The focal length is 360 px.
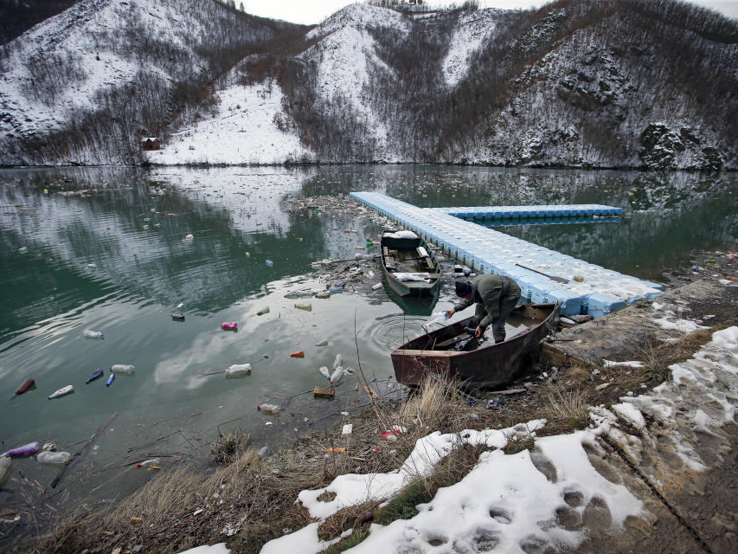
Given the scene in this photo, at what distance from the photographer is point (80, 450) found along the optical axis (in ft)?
16.1

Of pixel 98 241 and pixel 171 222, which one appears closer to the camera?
pixel 98 241

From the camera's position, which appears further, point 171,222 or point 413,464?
point 171,222

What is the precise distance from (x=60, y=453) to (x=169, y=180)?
117 feet

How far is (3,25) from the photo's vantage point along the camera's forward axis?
81575 millimetres

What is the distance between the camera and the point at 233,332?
779cm

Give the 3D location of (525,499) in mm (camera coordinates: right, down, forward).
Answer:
(1198, 1697, 2690)

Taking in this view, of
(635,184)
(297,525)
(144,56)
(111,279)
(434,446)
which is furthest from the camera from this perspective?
(144,56)

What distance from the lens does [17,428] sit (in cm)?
535

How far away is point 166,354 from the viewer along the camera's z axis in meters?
7.08

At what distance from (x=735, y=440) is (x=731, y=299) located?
5736 mm

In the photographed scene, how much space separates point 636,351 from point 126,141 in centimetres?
7095

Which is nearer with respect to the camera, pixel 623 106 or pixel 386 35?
pixel 623 106

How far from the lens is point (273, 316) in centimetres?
844

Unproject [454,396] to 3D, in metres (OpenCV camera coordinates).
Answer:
(1.10, 1.53, 4.55)

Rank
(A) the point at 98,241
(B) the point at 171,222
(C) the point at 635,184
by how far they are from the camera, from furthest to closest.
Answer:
(C) the point at 635,184
(B) the point at 171,222
(A) the point at 98,241

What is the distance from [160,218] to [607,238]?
21.0 m

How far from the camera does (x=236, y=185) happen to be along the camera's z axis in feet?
101

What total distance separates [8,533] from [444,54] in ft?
303

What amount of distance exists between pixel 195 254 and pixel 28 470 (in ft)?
29.5

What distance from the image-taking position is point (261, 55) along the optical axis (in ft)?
255

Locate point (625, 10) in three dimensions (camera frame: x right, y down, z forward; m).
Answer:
(43.62, -45.21, 59.22)

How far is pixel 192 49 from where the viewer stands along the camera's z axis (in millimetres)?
76570
